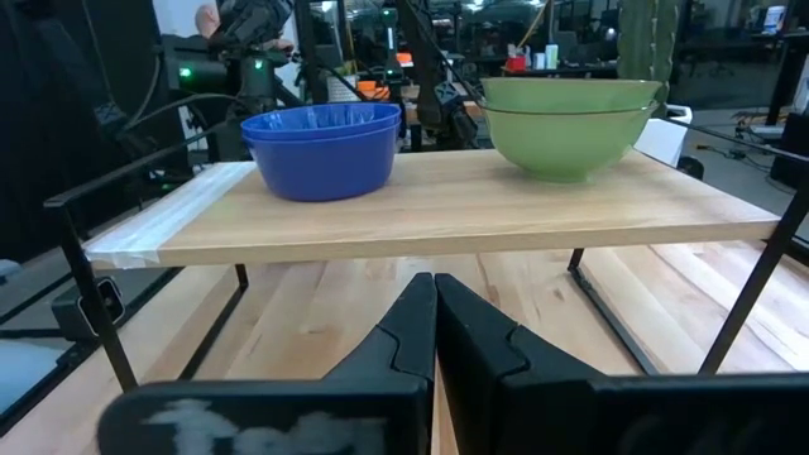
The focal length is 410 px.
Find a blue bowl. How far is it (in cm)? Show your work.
Pixel: (324, 169)
Endpoints: (259, 170), (392, 160)
Size in the image = √((392 - 259)² + (170 - 160)²) = 133 px
Real size ≈ 9.3 cm
Distance = focal length · real size / size in the image = 410 · 9.3 / 133 = 28.7 cm
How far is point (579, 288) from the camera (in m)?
0.422
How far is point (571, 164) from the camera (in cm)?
26.7
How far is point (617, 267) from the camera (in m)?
0.452
